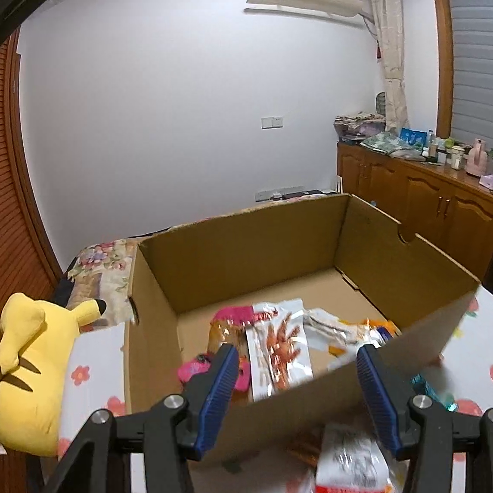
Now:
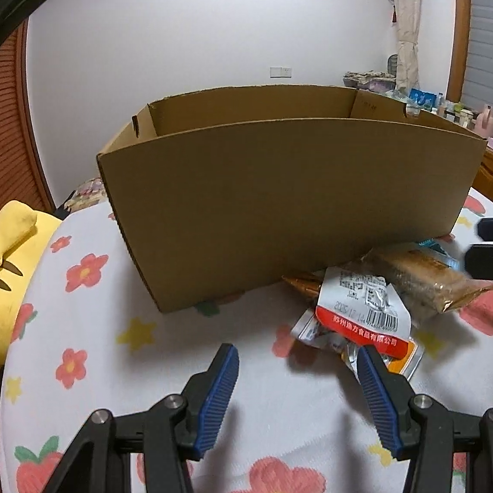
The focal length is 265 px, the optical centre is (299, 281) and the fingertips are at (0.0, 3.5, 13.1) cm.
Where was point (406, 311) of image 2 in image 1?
[385, 465]
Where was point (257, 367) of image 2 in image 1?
out of view
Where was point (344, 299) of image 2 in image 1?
[335, 474]
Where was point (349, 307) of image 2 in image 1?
[339, 480]
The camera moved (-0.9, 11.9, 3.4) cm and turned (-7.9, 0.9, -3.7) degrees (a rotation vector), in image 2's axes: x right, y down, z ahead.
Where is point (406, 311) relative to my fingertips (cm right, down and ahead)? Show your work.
In image 1: (385, 465)
Lens distortion: too large to triangulate
Depth ≈ 16.6 cm
Right of the camera ≈ 7.2 cm
Down from the camera ≈ 2.0 cm
From the fingertips = (right, down, depth) - fingertips = (7.2, 2.0, 16.6) - (0.0, 3.5, 13.1) = (7.2, -1.5, 3.5) cm
Between the fingers? no
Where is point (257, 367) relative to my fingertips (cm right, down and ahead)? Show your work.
In image 1: out of view, so can't triangulate
Depth ≈ 15.4 cm
Right of the camera ≈ -2.5 cm
Down from the camera ≈ 5.3 cm
From the fingertips = (right, down, depth) - fingertips = (-2.5, 5.3, 15.4) - (0.0, 3.5, 13.1) = (-2.5, 1.8, 2.3) cm
Between the fingers? no
